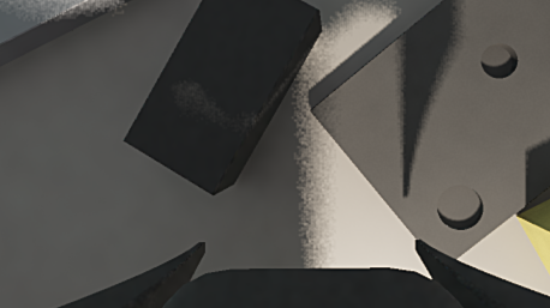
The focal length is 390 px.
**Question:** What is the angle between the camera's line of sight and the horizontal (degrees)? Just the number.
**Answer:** 81

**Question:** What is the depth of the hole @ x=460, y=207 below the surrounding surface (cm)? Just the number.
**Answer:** 0.3

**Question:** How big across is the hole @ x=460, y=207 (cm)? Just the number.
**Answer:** 1.9

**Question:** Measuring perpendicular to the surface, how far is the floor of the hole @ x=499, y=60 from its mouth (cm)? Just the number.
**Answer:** 0.5

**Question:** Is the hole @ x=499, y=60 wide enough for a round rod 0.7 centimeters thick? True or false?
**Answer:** True

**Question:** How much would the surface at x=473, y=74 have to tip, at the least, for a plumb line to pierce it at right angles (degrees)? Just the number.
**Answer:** 0

